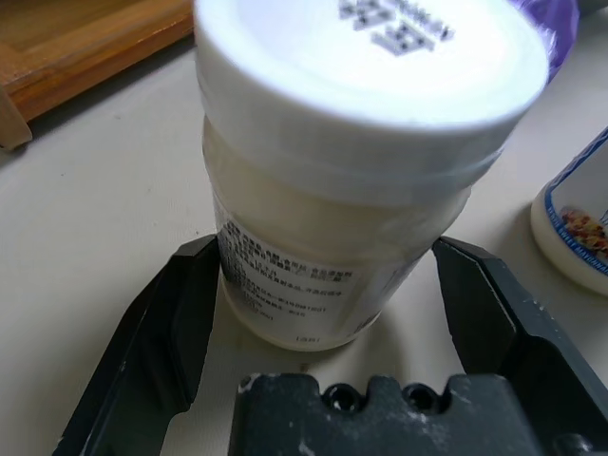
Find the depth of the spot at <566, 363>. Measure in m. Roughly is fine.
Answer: Approximately 0.06 m.
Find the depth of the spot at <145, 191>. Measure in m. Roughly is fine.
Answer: Approximately 0.15 m.
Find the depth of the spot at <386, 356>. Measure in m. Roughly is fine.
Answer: Approximately 0.12 m.
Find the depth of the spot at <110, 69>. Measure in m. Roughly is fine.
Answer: Approximately 0.18 m.
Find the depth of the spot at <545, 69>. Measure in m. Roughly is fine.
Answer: Approximately 0.06 m.
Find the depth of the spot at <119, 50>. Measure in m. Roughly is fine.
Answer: Approximately 0.18 m.
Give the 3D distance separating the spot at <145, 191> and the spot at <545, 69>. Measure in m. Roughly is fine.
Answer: Around 0.14 m.
